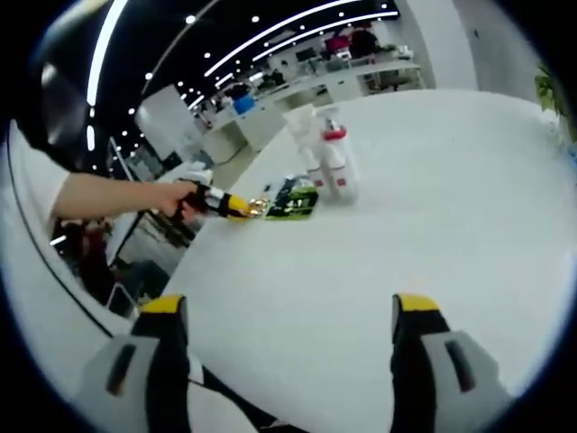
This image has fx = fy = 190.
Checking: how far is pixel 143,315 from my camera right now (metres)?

~0.069 m

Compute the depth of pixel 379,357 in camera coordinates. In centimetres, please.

~14.7 cm

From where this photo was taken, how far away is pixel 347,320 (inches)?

~7.8 in

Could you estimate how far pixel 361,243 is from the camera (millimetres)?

~271 mm

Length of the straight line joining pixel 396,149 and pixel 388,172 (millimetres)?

~97 mm

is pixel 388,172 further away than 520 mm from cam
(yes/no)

no

